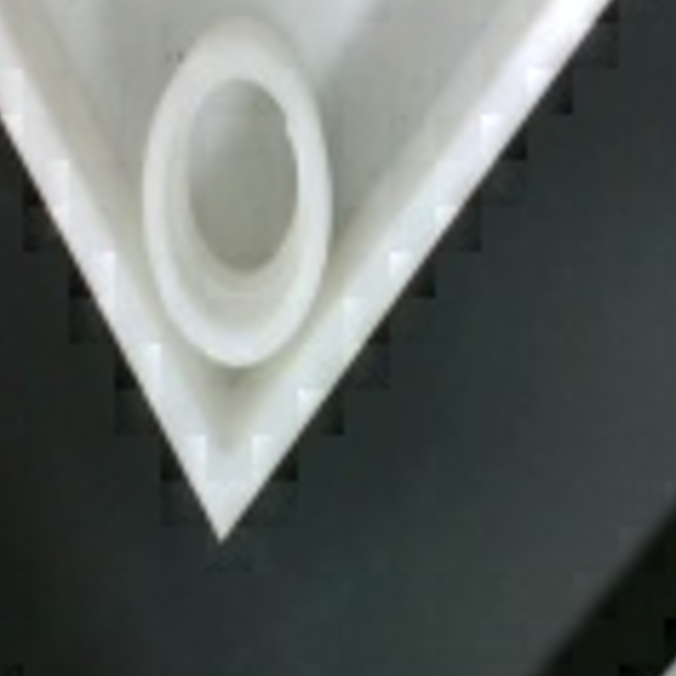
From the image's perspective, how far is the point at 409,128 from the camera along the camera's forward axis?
186 mm

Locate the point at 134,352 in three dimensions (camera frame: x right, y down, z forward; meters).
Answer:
(-0.036, 0.001, 0.157)

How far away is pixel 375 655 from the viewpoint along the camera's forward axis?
203 millimetres

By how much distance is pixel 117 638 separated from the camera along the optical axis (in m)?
0.197

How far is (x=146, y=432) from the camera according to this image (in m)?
0.191

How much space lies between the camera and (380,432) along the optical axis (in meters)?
0.195

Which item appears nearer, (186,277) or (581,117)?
(186,277)

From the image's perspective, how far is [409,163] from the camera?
175 mm

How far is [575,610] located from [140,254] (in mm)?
107

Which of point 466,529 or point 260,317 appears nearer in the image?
point 260,317

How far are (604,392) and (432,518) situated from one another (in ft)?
0.131

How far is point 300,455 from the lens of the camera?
195 mm

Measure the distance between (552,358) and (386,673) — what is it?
0.177ft

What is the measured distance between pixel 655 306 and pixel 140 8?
113 mm

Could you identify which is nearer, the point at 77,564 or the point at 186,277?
the point at 186,277

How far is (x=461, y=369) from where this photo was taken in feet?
0.639

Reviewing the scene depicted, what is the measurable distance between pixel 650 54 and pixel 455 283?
0.154 feet

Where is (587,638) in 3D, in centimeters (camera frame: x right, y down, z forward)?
(5.6, 3.8, 20.6)

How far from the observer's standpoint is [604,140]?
0.190m

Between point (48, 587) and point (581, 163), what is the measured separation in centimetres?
12.4

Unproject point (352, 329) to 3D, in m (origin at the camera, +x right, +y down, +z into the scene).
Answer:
(0.003, -0.001, 0.163)
